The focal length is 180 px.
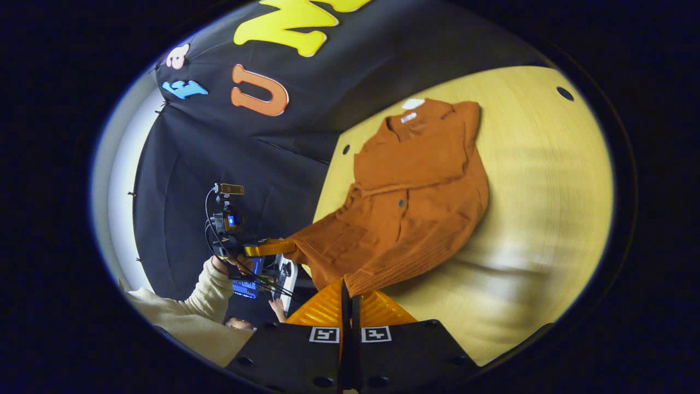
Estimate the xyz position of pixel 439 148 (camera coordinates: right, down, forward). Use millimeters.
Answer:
(186, -126, 323)

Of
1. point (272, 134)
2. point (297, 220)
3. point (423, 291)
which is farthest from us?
point (297, 220)

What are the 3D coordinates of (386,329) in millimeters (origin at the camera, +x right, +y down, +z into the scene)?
(17, 69, 61)

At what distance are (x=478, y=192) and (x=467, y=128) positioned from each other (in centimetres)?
15.2

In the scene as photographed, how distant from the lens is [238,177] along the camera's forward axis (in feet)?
3.193

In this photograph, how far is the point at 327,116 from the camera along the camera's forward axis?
0.668 meters

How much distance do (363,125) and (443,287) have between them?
71.7 cm

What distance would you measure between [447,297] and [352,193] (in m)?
0.421

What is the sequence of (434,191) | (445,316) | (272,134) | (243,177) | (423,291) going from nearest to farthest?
(445,316) → (423,291) → (434,191) → (272,134) → (243,177)

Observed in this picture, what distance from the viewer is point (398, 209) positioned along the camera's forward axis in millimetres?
376

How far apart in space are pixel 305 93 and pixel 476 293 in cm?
76.1

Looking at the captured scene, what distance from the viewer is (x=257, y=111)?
0.602m

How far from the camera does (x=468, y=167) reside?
26.2 centimetres

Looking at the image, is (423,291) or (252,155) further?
(252,155)

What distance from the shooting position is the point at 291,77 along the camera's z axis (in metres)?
0.417

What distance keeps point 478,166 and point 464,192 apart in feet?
0.209

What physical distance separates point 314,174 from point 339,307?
1077 millimetres

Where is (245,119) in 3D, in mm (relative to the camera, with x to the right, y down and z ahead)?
(-495, -438, 633)

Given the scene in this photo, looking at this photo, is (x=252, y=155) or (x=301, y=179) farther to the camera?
(x=301, y=179)

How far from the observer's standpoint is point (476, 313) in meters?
0.161

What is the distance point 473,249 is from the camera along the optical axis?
8.61 inches

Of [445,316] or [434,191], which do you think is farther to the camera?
[434,191]

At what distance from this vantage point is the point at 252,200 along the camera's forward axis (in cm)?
117.8
